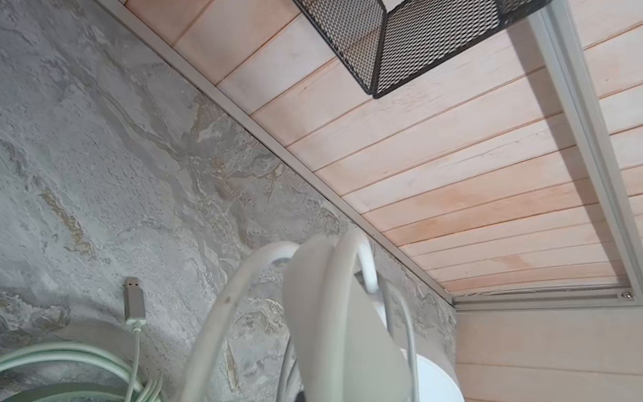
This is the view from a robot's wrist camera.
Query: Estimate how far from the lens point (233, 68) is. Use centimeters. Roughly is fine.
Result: 49
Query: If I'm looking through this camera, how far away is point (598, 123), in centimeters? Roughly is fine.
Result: 39
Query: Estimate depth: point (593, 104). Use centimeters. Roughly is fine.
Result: 38
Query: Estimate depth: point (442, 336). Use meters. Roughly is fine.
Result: 0.82
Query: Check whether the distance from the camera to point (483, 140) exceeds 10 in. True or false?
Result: true
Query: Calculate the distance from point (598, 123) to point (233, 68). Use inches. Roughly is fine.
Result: 17
